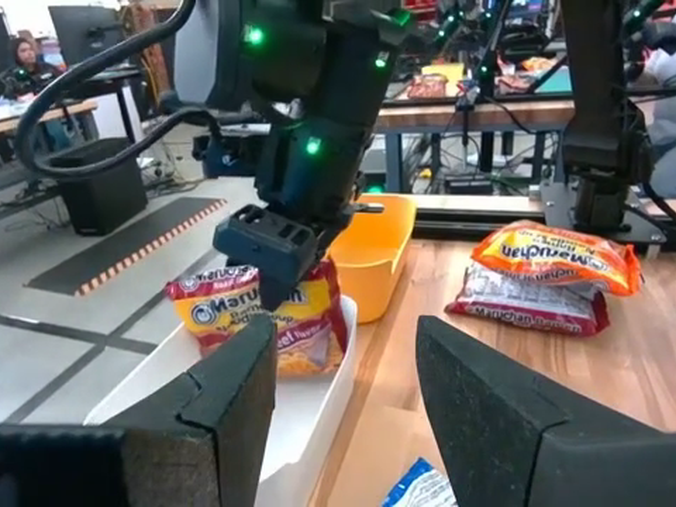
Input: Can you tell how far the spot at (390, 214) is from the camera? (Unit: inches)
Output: 24.6 in, roughly.
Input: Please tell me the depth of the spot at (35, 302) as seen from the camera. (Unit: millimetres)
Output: The camera is 2426 mm from the spot at (35, 302).
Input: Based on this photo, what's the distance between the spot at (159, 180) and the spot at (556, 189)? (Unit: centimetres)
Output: Estimated: 399.3 cm.
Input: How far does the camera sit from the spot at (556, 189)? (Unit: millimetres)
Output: About 747 mm from the camera.
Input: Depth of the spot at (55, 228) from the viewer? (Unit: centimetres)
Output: The depth is 347.0 cm.
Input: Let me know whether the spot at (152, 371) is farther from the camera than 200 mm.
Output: yes
